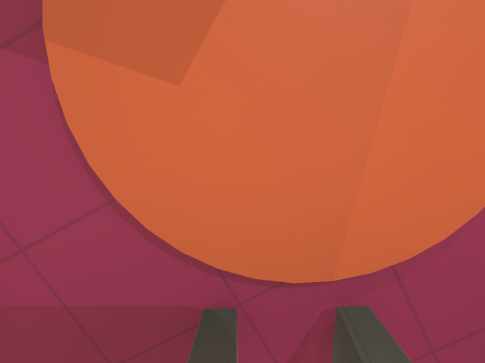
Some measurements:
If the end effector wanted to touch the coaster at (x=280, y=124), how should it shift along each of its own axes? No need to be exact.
left: 0 inches; up: 2 inches; forward: 0 inches
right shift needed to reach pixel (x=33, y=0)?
no
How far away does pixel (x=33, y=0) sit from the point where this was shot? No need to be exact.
2 inches
